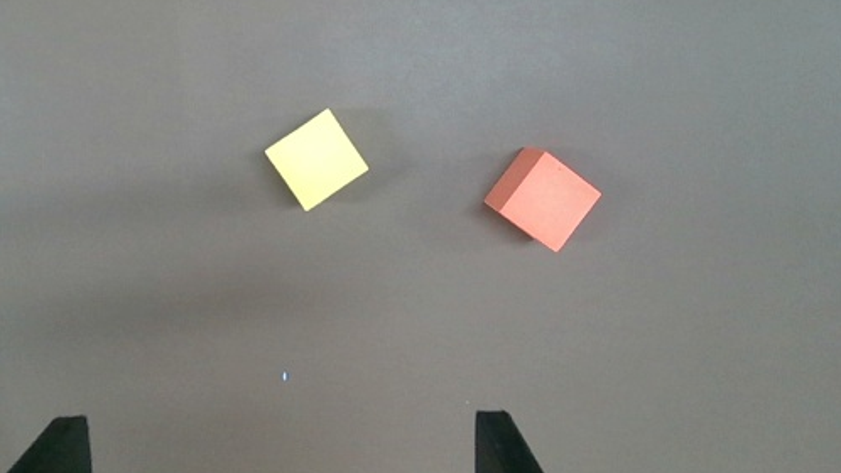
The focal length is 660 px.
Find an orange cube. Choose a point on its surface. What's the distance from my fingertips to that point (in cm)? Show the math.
Where the fingertips would meet: pixel (283, 424), depth ≈ 16.4 cm
Orange cube: pixel (541, 200), depth ≈ 53.8 cm
Ahead = object depth - fingertip depth = 53.8 - 16.4 = 37.4 cm
Right of the fingertips ≈ 18.7 cm
Down from the fingertips ≈ -4.9 cm
Distance = √(ahead² + right² + down²) = √(37.4² + 18.7² + (-4.9)²) = 42.1 cm
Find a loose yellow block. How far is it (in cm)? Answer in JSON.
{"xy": [316, 157], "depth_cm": 52.9}
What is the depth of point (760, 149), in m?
0.583
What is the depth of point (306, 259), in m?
0.599
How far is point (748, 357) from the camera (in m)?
0.607
